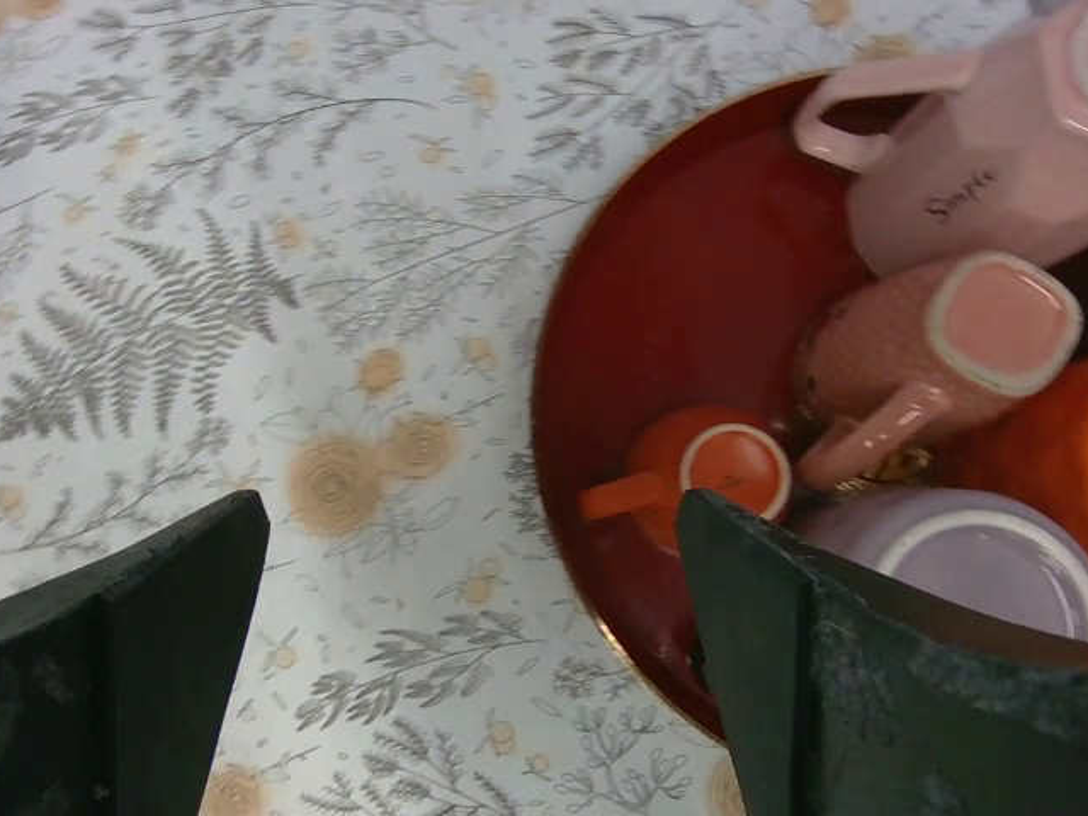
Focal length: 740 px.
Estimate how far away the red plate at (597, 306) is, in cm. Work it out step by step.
True size ≈ 11.3 cm
Edge pixels: (542, 336), (788, 414)
Apparent size = sqrt((788 - 542)^2 + (414 - 336)^2) = 258 px
Distance from the camera = focal length * true size / apparent size = 740 * 11.3 / 258 = 32.4 cm
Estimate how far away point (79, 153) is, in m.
0.362
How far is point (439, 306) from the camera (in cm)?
33.9
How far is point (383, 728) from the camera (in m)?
0.314
